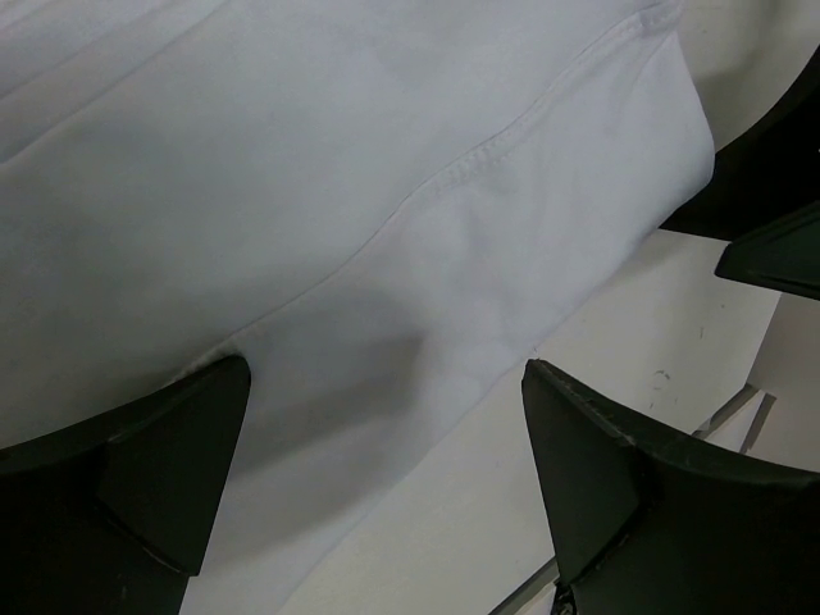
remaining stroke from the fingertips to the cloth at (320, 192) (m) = 0.037
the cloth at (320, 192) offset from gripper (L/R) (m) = left: 0.018
